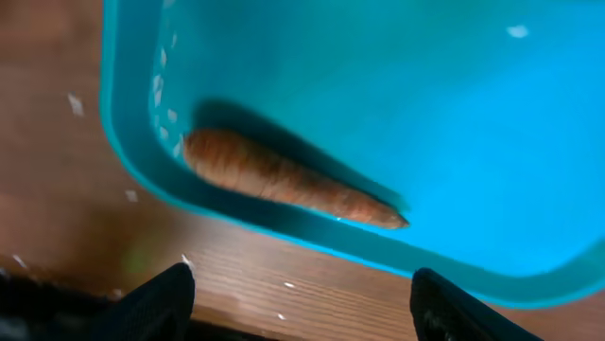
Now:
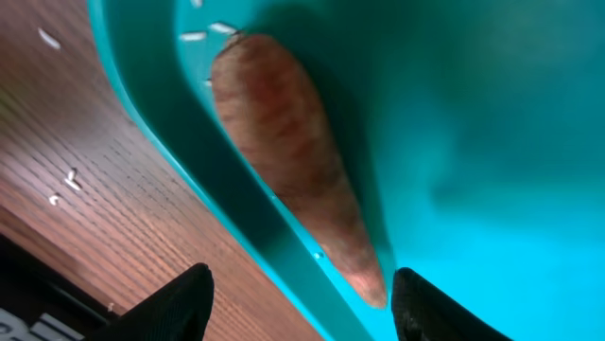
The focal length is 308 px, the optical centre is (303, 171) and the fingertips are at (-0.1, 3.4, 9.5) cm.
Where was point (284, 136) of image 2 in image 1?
[228, 166]
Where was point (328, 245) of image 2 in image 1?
[314, 205]
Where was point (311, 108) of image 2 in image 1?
[235, 143]
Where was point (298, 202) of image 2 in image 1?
[268, 191]
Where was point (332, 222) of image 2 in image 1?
[298, 189]
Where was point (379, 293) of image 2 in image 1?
[384, 215]
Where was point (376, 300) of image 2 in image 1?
[389, 222]
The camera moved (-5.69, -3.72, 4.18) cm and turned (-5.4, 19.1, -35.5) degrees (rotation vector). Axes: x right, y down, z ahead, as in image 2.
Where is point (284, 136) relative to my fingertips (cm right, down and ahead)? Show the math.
In image 1: (228, 166)
Lens distortion: small
With the camera's turn undone = (228, 166) rotated by (5.4, -19.1, 35.5) degrees = (141, 52)
Shift in x = 141 - 284 = -143 px
Pixels from centre = 141 - 303 = -162 px
Depth = (focal length * move right - pixels from centre * move ahead) / shift = (308 * (-5.69) - (-162) * 4.18) / (-143) = (-1752.52 - (-677.16)) / (-143) = -1075.36 / (-143) = 7.5 cm
Right of the camera = (x - centre x) * depth / focal length = (284 - 303) * 7.5 / 308 = -0.5 cm
Down from the camera = (y - centre y) * depth / focal length = (136 - 171) * 7.5 / 308 = -0.9 cm
Offset = (right, down, depth) - fingertips = (-0.5, -0.9, 7.5) - (-0.1, 3.4, 9.5) = (-0.4, -4.3, -2.0) cm
Between the fingers? no
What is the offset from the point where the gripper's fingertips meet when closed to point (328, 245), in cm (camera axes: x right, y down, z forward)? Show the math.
In image 1: (314, 205)
Lens distortion: small
With the camera's turn undone = (314, 205) rotated by (5.4, -19.1, 35.5) degrees = (201, 146)
Shift in x = 201 - 328 = -127 px
Pixels from centre = 201 - 303 = -102 px
Depth = (focal length * move right - pixels from centre * move ahead) / shift = (308 * (-5.69) - (-102) * 4.18) / (-127) = (-1752.52 - (-426.36)) / (-127) = -1326.16 / (-127) = 10.4 cm
Right of the camera = (x - centre x) * depth / focal length = (328 - 303) * 10.4 / 308 = 0.8 cm
Down from the camera = (y - centre y) * depth / focal length = (245 - 171) * 10.4 / 308 = 2.5 cm
Offset = (right, down, depth) - fingertips = (0.8, 2.5, 10.4) - (-0.1, 3.4, 9.5) = (0.9, -0.9, 0.9) cm
Between the fingers? maybe
